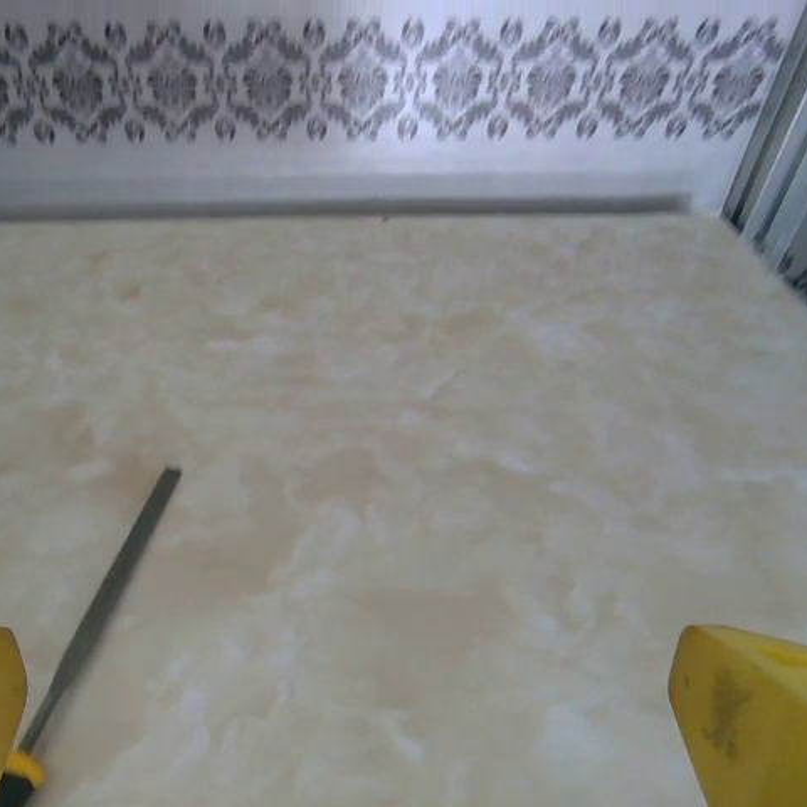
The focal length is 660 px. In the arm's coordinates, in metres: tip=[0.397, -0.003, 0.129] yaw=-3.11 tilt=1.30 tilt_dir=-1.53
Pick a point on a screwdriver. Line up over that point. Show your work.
Screwdriver: at (110, 606)
Where the gripper would land: below the picture
Offset right in the picture: about -0.083 m
Offset up in the picture: about 0.080 m
Picture right, in the arm's axes = (cos(yaw), sin(yaw)) = (cos(-3.11), sin(-3.11)) = (-1.000, -0.032)
Picture up, in the arm's axes = (-sin(yaw), cos(yaw)) = (0.032, -1.000)
Move = offset right * picture right + offset up * picture up = -0.083 * (-1.000, -0.032) + 0.080 * (0.032, -1.000) = (0.086, -0.077) m
Goal = tip + move = (0.397, -0.003) + (0.086, -0.077) = (0.483, -0.080) m
Length of the move = sqrt(0.086^2 + (-0.077)^2) = 0.115 m
Lined up before the move (within 0.02 m)? 0.115 >= 0.02, so no
